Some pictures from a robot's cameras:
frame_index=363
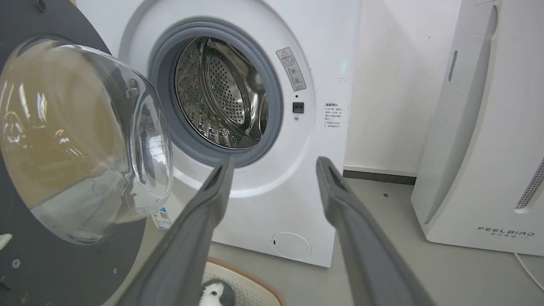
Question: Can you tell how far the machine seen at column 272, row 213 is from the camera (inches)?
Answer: 21 in.

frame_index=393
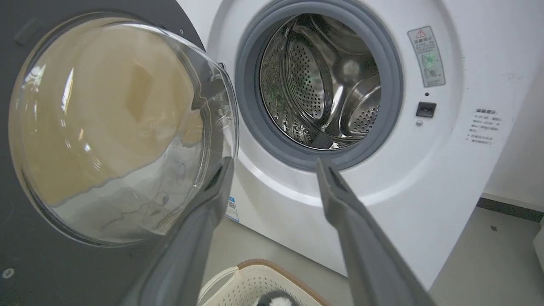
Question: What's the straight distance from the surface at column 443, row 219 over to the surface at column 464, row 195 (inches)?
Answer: 2 in.

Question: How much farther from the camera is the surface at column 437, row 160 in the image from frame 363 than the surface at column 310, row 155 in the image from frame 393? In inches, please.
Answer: 5 in.

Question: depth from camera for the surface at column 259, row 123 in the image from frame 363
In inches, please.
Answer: 34 in.

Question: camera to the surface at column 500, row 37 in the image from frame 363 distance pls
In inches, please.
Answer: 15 in.

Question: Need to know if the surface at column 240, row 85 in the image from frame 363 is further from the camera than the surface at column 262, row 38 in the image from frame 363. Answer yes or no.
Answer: Yes.

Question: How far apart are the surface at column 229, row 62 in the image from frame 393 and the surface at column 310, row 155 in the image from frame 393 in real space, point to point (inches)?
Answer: 11 in.

